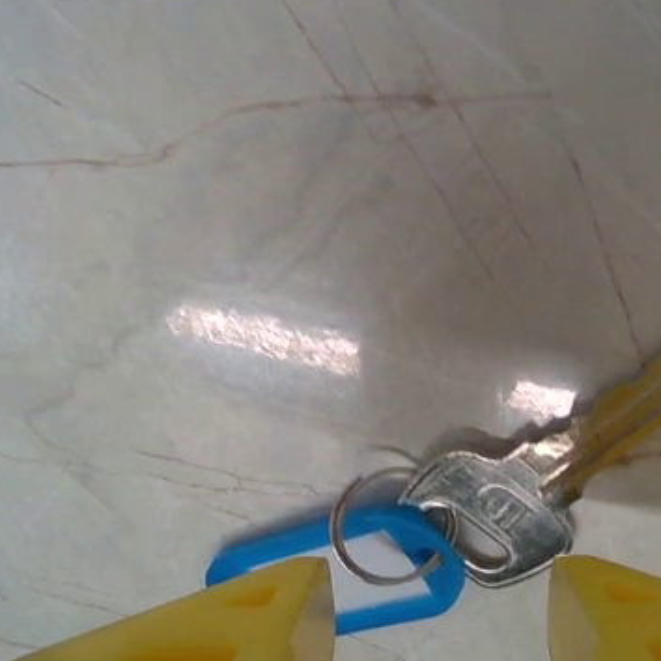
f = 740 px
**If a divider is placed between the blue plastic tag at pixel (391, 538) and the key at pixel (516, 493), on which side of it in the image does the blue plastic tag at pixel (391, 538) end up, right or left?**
left

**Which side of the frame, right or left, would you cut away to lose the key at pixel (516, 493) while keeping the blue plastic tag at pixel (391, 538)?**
right

